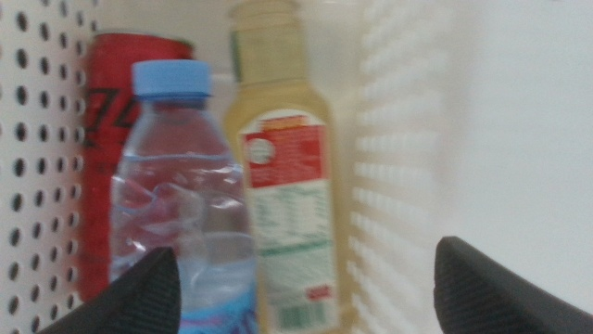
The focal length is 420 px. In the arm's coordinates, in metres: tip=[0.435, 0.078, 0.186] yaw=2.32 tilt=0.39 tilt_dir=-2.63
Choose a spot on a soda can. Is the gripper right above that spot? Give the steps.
Soda can: pixel (107, 110)
Spot straight below the gripper: (288, 230)
Gap right in the image ≈ -0.092 m
Gap up in the image ≈ 0.065 m
Image right, in the arm's axes = (cos(yaw), sin(yaw)) = (cos(2.32), sin(2.32)) = (-0.681, 0.732)
Image up, in the arm's axes = (-sin(yaw), cos(yaw)) = (-0.732, -0.681)
Move = gap right · image right + gap up · image up = -0.092 · (-0.681, 0.732) + 0.065 · (-0.732, -0.681) = (0.015, -0.112) m
Target = tip + move = (0.435, 0.078) + (0.015, -0.112) = (0.450, -0.034) m
Length of the move = √(0.015² + (-0.112)²) = 0.113 m
Lined up (within 0.02 m)? 0.113 ≥ 0.02, so no
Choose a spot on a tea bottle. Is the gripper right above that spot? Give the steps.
Tea bottle: pixel (283, 186)
Spot straight below the gripper: (288, 230)
Gap right in the image ≈ -0.002 m
Gap up in the image ≈ 0.023 m
Image right, in the arm's axes = (cos(yaw), sin(yaw)) = (cos(2.32), sin(2.32)) = (-0.681, 0.732)
Image up, in the arm's axes = (-sin(yaw), cos(yaw)) = (-0.732, -0.681)
Move = gap right · image right + gap up · image up = -0.002 · (-0.681, 0.732) + 0.023 · (-0.732, -0.681) = (-0.015, -0.017) m
Target = tip + move = (0.435, 0.078) + (-0.015, -0.017) = (0.420, 0.061) m
Length of the move = √((-0.015)² + (-0.017)²) = 0.023 m
Lined up (within 0.02 m)? 0.023 ≥ 0.02, so no
